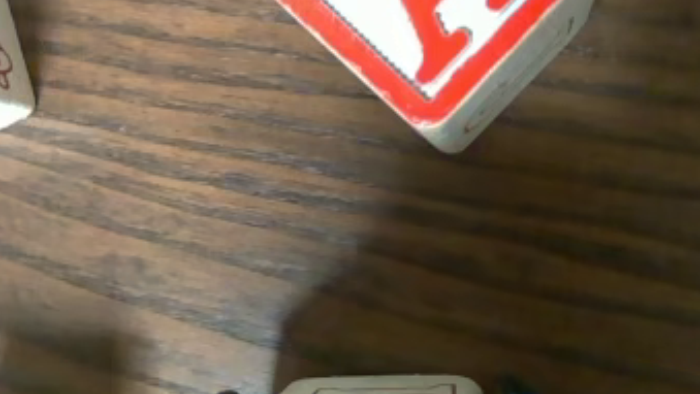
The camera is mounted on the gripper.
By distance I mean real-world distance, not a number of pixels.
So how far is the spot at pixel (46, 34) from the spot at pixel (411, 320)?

82 millimetres

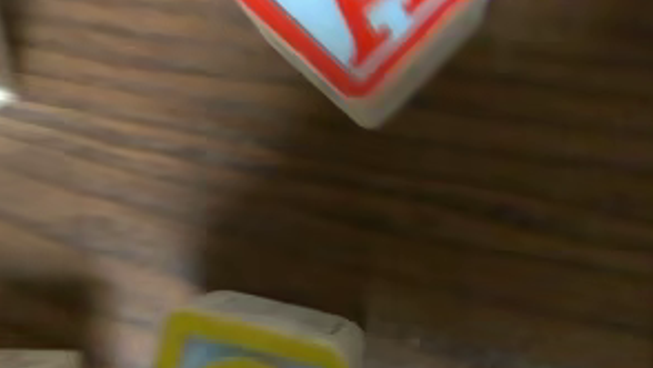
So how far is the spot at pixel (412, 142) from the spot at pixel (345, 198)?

16 millimetres

